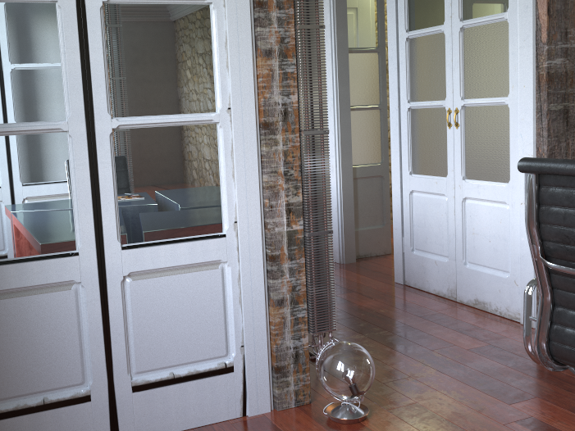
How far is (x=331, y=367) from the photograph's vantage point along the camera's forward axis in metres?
2.70

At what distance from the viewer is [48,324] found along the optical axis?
248 cm

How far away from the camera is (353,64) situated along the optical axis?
18.0 feet

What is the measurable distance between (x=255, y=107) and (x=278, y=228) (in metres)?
0.47

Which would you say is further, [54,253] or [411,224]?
[411,224]

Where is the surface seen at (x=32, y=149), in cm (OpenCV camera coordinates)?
(-86, -22, 240)

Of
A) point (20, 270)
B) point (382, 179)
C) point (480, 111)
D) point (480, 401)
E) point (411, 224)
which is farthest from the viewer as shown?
point (382, 179)

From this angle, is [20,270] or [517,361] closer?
[20,270]

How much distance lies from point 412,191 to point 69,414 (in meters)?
2.75

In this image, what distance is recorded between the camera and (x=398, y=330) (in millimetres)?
3853

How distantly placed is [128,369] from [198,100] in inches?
40.0

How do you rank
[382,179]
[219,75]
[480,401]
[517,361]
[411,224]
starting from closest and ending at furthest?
[219,75] < [480,401] < [517,361] < [411,224] < [382,179]

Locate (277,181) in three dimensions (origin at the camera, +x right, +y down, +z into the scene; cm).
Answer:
(-4, -13, 277)

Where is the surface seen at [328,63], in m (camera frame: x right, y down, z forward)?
(0.30, -1.12, 5.36)

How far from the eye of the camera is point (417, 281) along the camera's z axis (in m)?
4.67

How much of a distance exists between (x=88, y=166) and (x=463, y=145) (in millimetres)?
2393

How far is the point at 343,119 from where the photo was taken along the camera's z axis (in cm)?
538

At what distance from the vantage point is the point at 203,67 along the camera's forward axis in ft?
8.62

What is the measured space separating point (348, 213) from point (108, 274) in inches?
124

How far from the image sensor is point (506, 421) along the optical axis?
273 centimetres

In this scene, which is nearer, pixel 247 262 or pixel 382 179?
pixel 247 262

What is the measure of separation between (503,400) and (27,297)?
185 cm

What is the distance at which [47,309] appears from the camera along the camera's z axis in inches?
97.4
